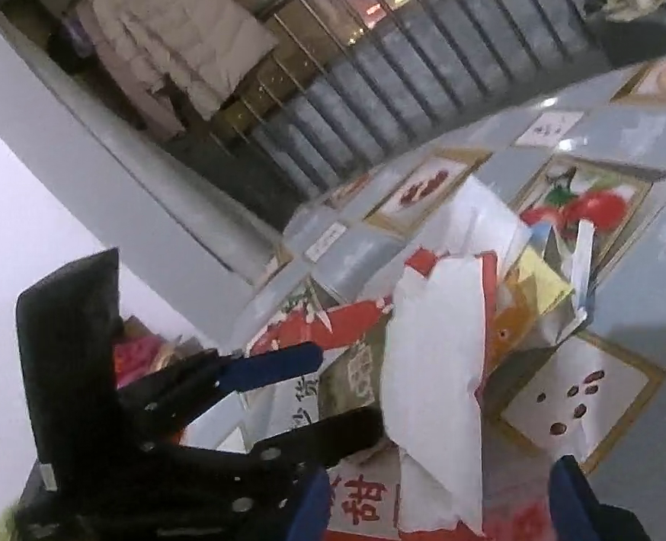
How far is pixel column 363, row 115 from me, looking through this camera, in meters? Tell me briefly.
It's 2.41 m away.
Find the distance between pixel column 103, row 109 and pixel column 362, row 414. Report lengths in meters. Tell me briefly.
That's roughly 1.65 m.
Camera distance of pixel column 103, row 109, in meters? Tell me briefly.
Roughly 1.45 m from the viewpoint.
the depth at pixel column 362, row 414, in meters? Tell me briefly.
It's roughly 0.18 m from the lens.
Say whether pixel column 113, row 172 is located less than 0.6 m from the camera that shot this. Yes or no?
no
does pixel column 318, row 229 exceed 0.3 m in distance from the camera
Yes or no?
yes
